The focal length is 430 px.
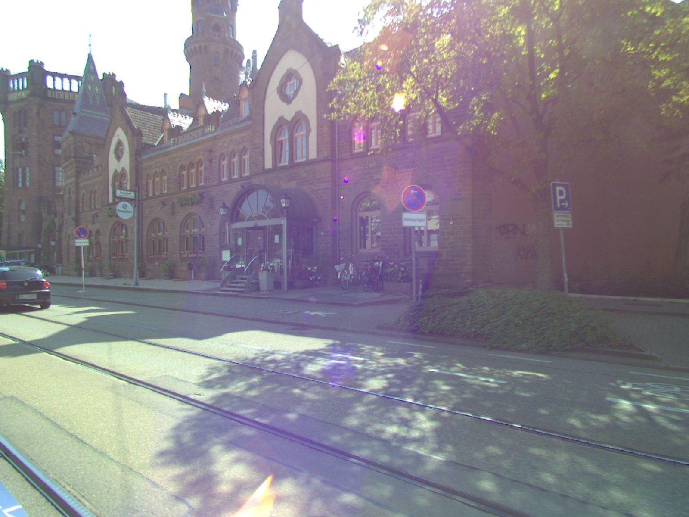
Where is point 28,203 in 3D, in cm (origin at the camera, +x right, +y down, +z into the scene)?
(-3597, -607, 4682)

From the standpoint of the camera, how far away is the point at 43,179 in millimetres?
46599

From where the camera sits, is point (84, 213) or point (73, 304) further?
point (84, 213)

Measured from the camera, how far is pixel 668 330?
902cm

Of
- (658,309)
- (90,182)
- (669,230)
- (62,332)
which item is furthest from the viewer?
(90,182)

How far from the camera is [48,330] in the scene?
9426 millimetres

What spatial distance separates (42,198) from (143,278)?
28.6 m

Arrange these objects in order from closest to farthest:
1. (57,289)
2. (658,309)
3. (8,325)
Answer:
1. (8,325)
2. (658,309)
3. (57,289)

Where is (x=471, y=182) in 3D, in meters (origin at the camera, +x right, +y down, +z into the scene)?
(4.33, -2.50, 14.96)

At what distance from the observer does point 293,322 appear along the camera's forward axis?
1105cm

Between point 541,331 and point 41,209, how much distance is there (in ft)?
166

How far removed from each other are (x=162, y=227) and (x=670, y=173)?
87.7ft

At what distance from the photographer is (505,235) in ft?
50.9

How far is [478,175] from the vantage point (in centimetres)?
1503

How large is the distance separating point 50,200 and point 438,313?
52.3 m

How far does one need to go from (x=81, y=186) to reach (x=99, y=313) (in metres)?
26.7

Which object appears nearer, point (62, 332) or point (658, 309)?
point (62, 332)

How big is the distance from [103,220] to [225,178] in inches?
548

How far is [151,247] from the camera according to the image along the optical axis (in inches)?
1114

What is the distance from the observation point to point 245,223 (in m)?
18.4

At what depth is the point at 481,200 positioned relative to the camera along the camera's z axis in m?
15.1

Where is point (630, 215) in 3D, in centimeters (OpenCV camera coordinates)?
(1187, -173, 1866)

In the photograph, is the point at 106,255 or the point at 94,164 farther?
the point at 94,164
